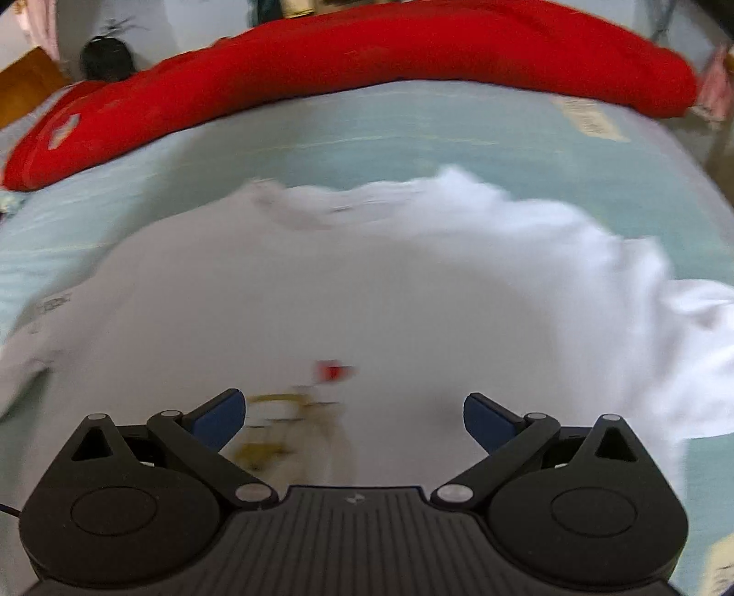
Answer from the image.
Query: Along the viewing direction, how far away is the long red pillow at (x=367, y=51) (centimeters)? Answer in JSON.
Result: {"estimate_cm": 39.1}
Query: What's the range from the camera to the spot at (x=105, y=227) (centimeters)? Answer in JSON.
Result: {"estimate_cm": 34.6}
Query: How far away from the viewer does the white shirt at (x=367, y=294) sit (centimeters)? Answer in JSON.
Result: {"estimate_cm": 20.3}
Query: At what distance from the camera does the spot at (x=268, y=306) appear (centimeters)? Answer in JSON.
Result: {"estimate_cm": 21.1}
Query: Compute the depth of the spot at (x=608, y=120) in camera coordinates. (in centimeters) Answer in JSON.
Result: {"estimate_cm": 33.7}
